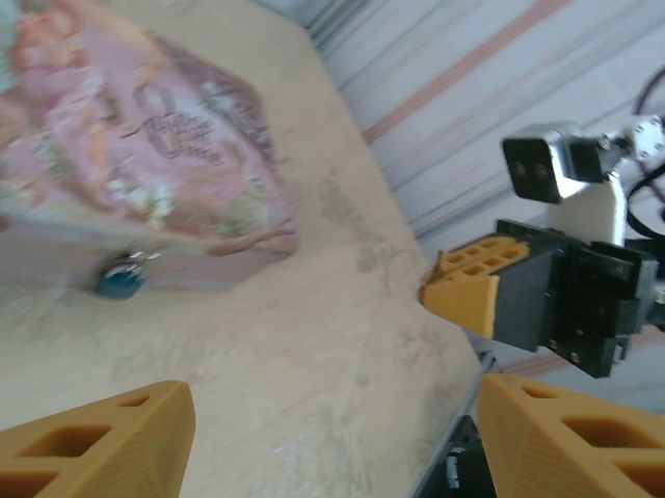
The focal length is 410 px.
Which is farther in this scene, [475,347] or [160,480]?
[475,347]

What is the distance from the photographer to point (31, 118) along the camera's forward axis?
20.7cm

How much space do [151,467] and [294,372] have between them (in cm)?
31.3

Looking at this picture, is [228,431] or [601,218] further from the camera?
[228,431]

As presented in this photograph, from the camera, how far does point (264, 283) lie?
40.0 cm

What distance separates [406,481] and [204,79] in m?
0.440

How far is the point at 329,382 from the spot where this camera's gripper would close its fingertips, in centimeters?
32.9

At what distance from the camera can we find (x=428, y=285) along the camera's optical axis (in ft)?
0.739

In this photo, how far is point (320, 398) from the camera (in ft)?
1.272

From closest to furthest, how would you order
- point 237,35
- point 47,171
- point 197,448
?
point 47,171 < point 197,448 < point 237,35

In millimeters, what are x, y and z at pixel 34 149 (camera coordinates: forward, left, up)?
(201, 147, 48)

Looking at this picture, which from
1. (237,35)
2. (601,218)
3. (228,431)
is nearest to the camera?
(601,218)

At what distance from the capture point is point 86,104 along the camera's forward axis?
236 mm

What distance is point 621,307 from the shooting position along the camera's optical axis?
20.0 cm

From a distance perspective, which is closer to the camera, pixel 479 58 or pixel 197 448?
pixel 197 448

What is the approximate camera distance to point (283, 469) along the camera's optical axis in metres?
0.324

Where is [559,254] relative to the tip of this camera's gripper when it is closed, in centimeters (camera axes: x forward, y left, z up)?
(12.7, -12.6, 3.0)

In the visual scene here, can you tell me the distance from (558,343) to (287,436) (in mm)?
226

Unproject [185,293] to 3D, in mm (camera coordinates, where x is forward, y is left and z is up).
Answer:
(330, 117, -38)

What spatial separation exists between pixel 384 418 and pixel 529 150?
12.95 inches

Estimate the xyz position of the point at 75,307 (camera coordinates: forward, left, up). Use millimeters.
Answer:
(263, 166, -40)

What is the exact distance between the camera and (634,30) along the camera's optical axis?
57.5 cm

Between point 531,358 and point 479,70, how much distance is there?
515mm

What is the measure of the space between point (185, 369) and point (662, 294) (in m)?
0.314

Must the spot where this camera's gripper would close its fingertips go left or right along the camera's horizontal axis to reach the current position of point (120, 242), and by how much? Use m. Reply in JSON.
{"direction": "left", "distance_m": 0.115}

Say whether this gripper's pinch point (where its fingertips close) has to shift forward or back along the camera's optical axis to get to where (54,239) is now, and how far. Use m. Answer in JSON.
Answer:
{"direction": "forward", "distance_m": 0.106}

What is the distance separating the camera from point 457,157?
732mm
